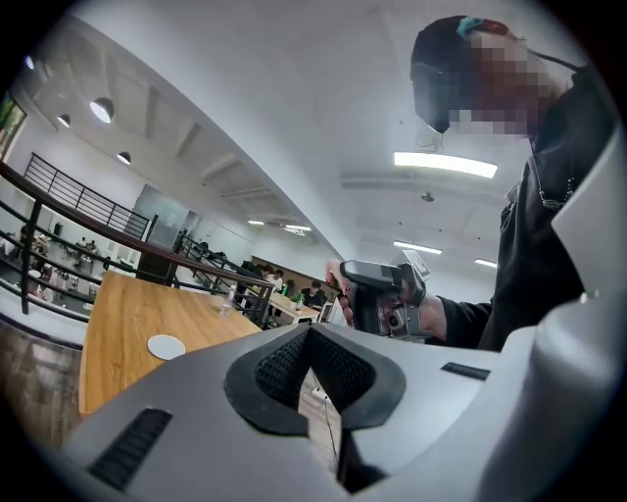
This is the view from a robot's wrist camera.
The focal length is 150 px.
Work out which of the surface at (x=413, y=160) and the surface at (x=214, y=240) is closer to the camera.
surface at (x=413, y=160)
Which is farther out, the surface at (x=216, y=131) or the surface at (x=288, y=175)?
surface at (x=288, y=175)
Determine whether the surface at (x=191, y=181) is located at a distance greater than 2.6 meters from the camera.
Yes.
What's the camera depth reading for the surface at (x=177, y=248) in metres?
4.22
How far is the surface at (x=360, y=173) from me, looking through this camera in metres?
2.41
